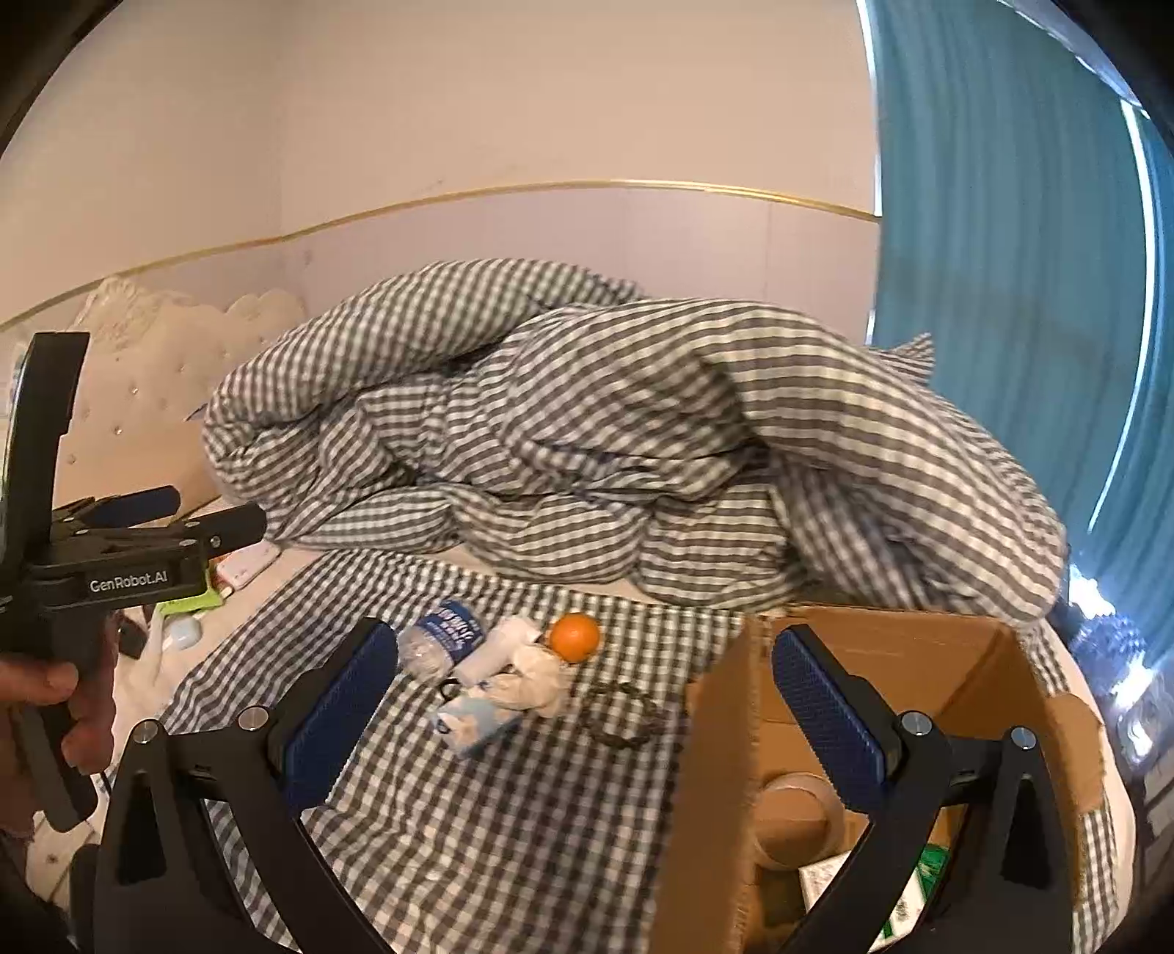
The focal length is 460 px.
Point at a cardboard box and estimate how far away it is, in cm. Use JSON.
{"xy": [915, 671], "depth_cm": 29.4}
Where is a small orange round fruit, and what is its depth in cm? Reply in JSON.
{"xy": [572, 637], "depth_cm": 43.9}
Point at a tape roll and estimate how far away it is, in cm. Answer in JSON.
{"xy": [792, 833], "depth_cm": 26.2}
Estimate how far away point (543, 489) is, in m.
0.549
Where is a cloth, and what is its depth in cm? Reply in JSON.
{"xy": [552, 419], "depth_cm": 47.5}
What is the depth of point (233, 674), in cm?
37.7
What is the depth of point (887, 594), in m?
0.336
